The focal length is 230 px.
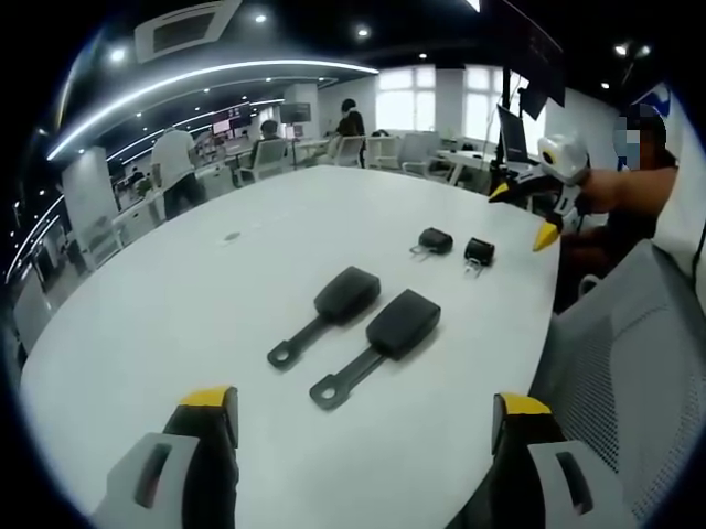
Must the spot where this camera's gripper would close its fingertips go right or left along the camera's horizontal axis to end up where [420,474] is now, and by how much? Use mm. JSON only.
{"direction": "right", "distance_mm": 41}

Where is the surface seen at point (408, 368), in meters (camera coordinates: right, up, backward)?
(0.044, -0.085, -0.218)

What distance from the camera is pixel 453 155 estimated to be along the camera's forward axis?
183.6cm

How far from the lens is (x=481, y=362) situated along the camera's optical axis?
0.22m

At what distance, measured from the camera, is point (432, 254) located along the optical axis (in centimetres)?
37.9

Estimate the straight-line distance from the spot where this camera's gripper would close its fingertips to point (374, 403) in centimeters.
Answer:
8.9

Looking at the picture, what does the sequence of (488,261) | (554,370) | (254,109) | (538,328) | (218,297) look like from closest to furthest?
(554,370) → (538,328) → (218,297) → (488,261) → (254,109)

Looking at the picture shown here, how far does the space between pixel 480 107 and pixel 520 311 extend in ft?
14.36

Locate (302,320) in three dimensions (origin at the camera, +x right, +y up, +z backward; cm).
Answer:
(-7.3, -4.5, -27.1)

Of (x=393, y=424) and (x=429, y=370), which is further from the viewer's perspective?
(x=429, y=370)

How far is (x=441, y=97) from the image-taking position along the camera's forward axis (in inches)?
122.84

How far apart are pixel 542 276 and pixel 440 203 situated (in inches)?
13.86

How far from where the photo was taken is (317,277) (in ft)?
1.10

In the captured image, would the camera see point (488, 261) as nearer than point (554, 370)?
No

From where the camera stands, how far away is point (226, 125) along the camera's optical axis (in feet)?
11.49

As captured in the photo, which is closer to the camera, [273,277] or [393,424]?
[393,424]

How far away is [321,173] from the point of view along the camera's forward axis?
0.92 meters

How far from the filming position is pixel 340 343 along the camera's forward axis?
24.3 cm

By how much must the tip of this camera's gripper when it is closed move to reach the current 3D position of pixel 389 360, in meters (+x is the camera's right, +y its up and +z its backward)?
(0.023, -0.020, -0.110)

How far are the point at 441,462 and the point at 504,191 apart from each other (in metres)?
0.39

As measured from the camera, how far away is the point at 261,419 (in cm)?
17.0

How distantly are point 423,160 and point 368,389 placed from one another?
2649mm

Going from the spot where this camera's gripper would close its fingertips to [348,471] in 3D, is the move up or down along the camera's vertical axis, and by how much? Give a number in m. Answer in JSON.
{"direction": "down", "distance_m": 0.089}

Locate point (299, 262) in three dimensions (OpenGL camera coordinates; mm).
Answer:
(-103, 32, -365)

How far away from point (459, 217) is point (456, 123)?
407.1 centimetres

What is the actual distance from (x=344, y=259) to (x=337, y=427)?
0.25 m

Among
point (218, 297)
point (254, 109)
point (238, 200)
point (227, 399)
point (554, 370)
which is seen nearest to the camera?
point (227, 399)
